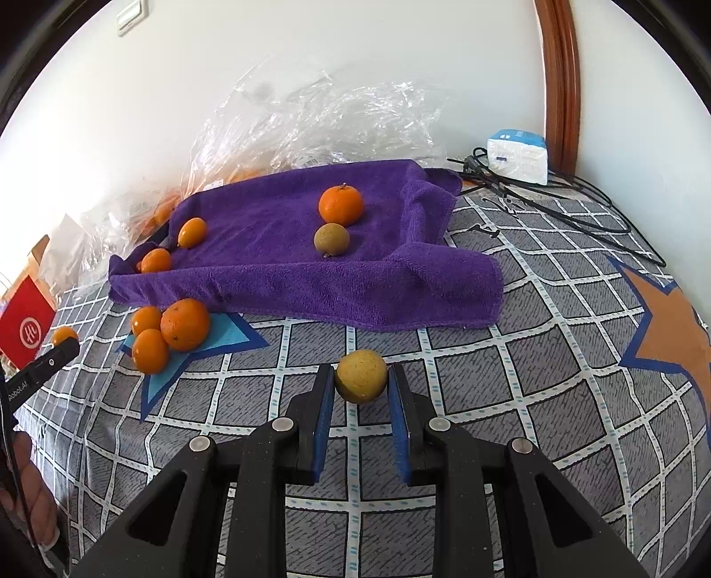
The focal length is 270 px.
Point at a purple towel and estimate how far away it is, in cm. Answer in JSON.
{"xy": [289, 276], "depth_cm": 16.3}
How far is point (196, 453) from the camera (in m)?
0.057
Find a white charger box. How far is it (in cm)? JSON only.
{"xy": [518, 156], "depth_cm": 28.6}
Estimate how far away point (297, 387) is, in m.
0.143
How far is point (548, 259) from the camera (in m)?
0.182
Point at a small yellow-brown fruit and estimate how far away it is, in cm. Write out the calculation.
Pixel: (361, 376)
Opposite edges: (360, 350), (362, 404)
Span in the image = √((362 - 360)² + (404 - 350)²) = 54 px
Real span ≈ 2.3 cm
Depth = focal length × real span / span in the image = 270 × 2.3 / 54 = 11.5 cm
